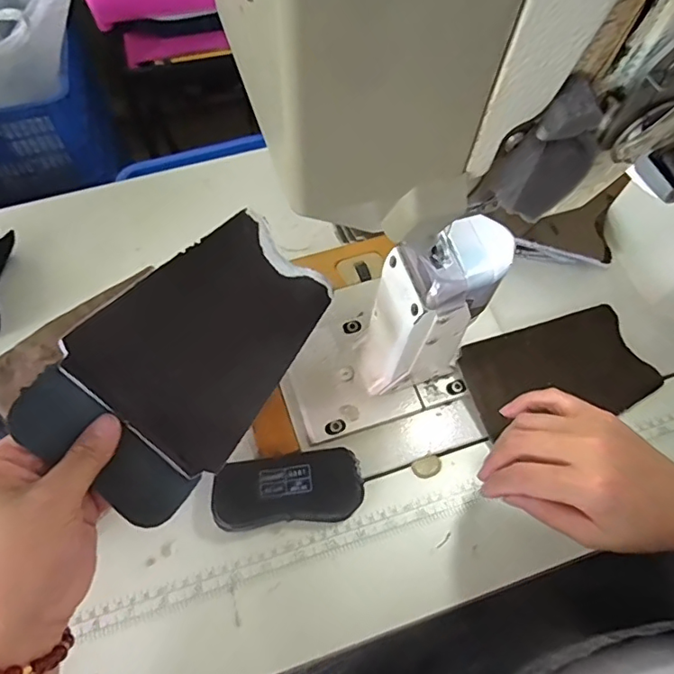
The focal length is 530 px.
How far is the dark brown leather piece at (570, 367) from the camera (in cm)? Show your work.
Opposite edges: (484, 427), (660, 374)
Physical size: about 16.4 cm
Size in the image = sqrt((660 - 484)^2 + (427 - 374)^2) = 184 px
Depth = focal length * physical size / size in the image = 530 * 16.4 / 184 = 47.2 cm
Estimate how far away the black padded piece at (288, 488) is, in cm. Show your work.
Opposite edges: (210, 501), (363, 482)
Physical size: about 12.4 cm
Size in the image = sqrt((363 - 210)^2 + (501 - 482)^2) = 154 px
Depth = focal length * physical size / size in the image = 530 * 12.4 / 154 = 42.7 cm
